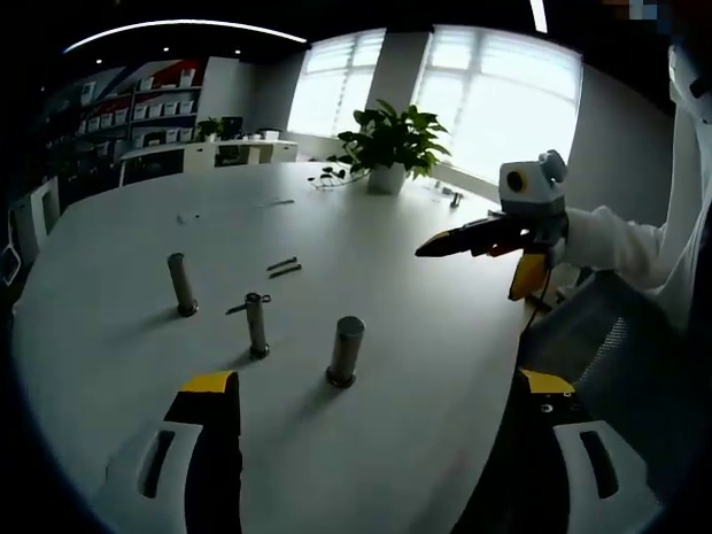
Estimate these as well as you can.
[request] From where this photo was taken, how far away is the point at 385,198 (cm)?
[reply] 81.2 centimeters
[request] Relative to the camera, is the potted plant located at 388,145 farther off than the point at 500,404? Reply YES or NO.
[reply] YES
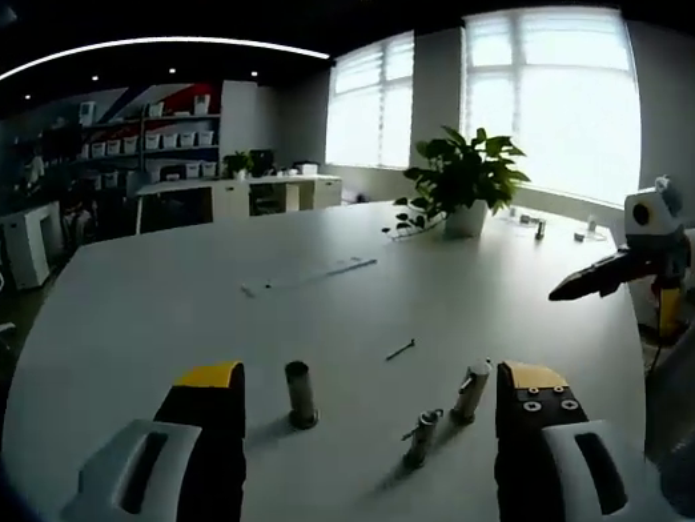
[request] From where this photo was taken, how far away is the loose cotter pin located at 400,348 (cm)?
[reply] 33.3 centimeters
[request] Relative to the camera, is the white power strip located at 316,274 farther off than the leafy plant located at 460,179? Reply YES or NO.
[reply] NO
